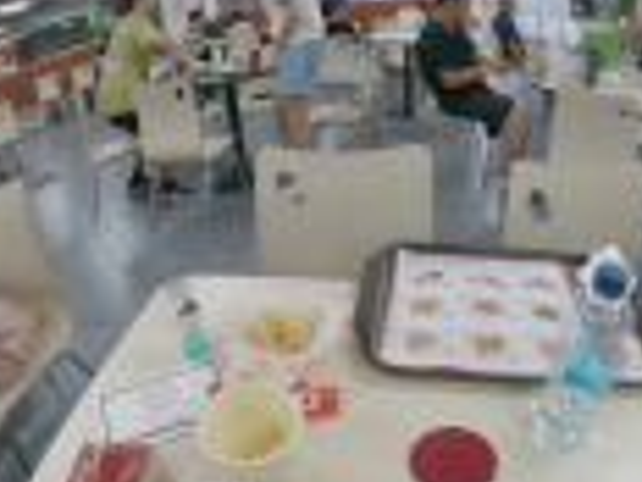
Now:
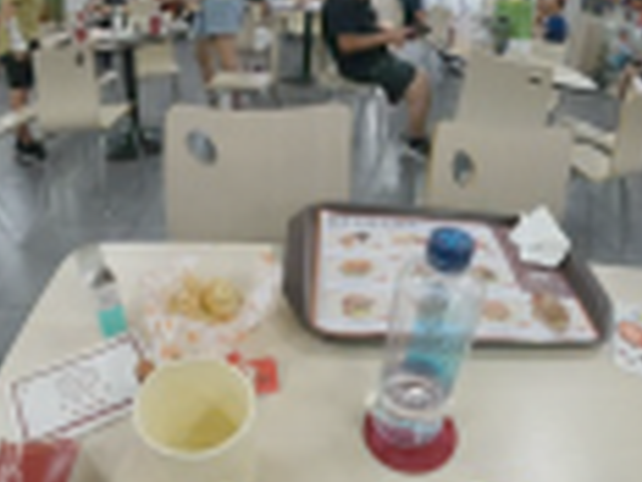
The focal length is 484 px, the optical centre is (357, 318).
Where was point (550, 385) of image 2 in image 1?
[600, 423]
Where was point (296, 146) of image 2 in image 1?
[379, 187]
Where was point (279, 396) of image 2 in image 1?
[337, 421]
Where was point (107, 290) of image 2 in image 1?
[192, 319]
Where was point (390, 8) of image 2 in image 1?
[488, 38]
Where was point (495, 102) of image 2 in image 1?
[586, 135]
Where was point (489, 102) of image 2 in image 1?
[580, 135]
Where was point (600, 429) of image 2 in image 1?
out of view
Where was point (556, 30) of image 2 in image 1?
out of view
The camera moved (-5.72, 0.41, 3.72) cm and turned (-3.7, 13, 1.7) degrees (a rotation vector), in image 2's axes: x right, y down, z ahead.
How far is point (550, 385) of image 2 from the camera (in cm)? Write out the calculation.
Match in image 1: (600, 423)
Lens distortion: too large to triangulate
Depth ≈ 51.2 cm
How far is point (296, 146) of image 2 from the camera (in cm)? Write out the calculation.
Match in image 1: (379, 187)
Lens distortion: too large to triangulate
Depth ≈ 83.2 cm
